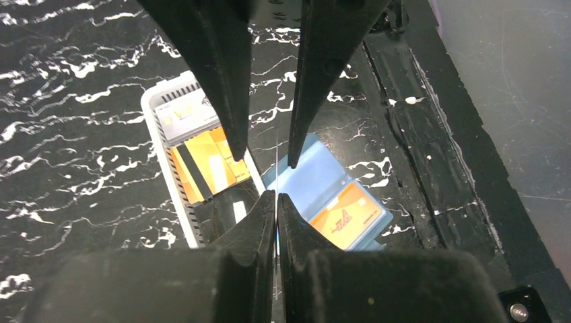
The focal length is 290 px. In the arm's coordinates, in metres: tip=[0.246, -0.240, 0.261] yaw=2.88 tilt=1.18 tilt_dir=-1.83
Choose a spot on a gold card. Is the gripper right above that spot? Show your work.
Gold card: pixel (341, 222)
Spot straight below the gripper: (278, 233)
Error right in the picture ≈ 0.081 m
Error up in the picture ≈ 0.013 m
Picture right, in the arm's axes = (cos(yaw), sin(yaw)) = (cos(2.88), sin(2.88)) = (-0.966, 0.259)
Picture up, in the arm's axes = (-sin(yaw), cos(yaw)) = (-0.259, -0.966)
Move = error right · picture right + error up · picture up = 0.081 · (-0.966, 0.259) + 0.013 · (-0.259, -0.966) = (-0.082, 0.008) m
Target = tip + move = (0.246, -0.240) + (-0.082, 0.008) = (0.164, -0.232) m
Distance to move = √((-0.082)² + 0.008²) = 0.082 m
Lined up (within 0.02 m)? 0.082 ≥ 0.02, so no
